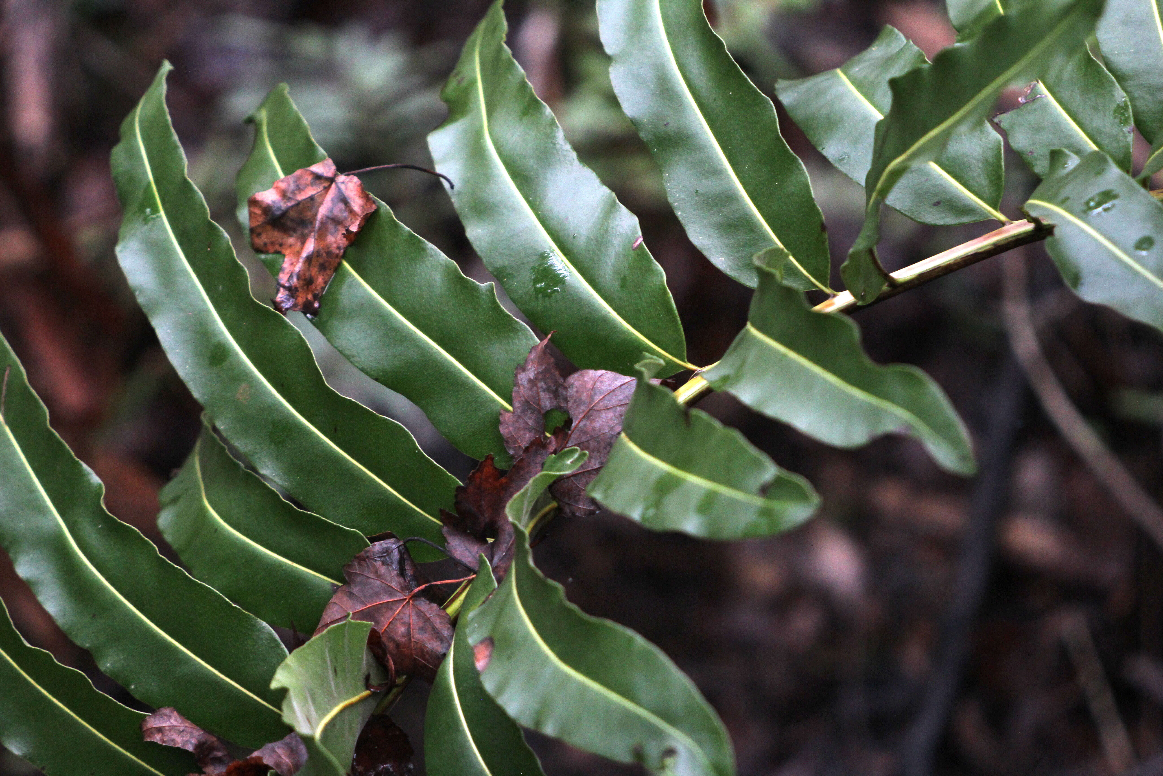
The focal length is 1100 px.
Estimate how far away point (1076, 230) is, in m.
0.27
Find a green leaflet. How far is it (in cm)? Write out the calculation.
Pixel: (257, 353)
Edges: (113, 153), (401, 534)
Apparent size = √((401 − 113)² + (534 − 153)²) = 478 px
True size ≈ 13.9 cm
Depth = focal length × true size / apparent size = 1100 × 13.9 / 478 = 32.0 cm
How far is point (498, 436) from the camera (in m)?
0.31
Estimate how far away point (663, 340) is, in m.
0.31
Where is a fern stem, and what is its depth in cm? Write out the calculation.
Pixel: (912, 282)
Edges: (675, 393), (1041, 222)
Apparent size = √((1041 − 675)² + (393 − 222)²) = 404 px
True size ≈ 10.8 cm
Depth = focal length × true size / apparent size = 1100 × 10.8 / 404 = 29.4 cm
